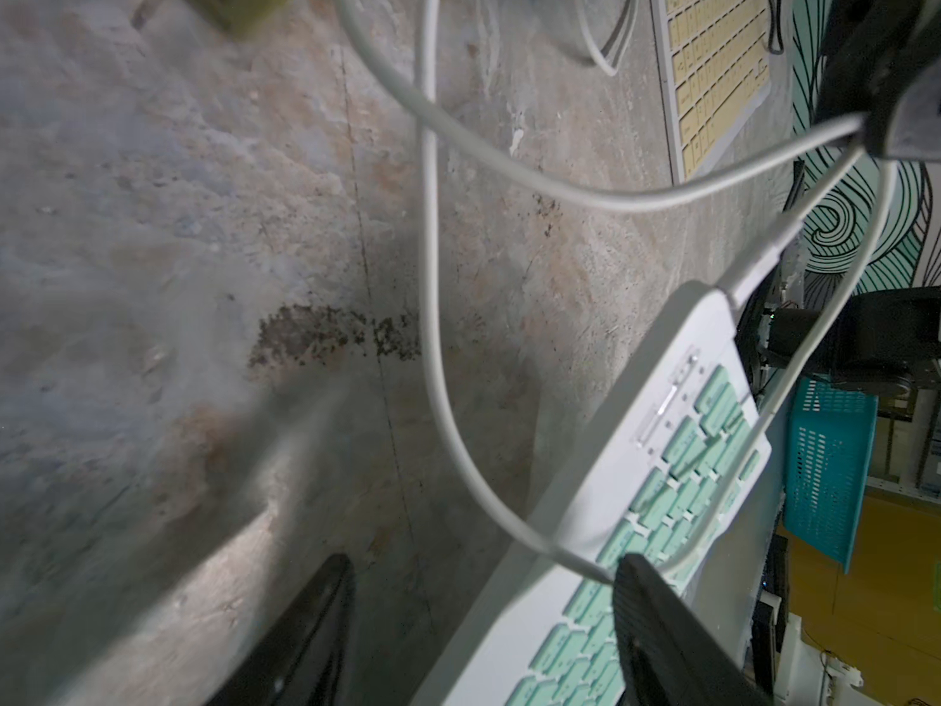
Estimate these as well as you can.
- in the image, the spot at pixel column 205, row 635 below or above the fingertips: below
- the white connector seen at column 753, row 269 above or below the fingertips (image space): above
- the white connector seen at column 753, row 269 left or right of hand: right
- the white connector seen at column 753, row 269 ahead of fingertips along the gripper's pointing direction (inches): 2.0
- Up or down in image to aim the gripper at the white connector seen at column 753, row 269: up
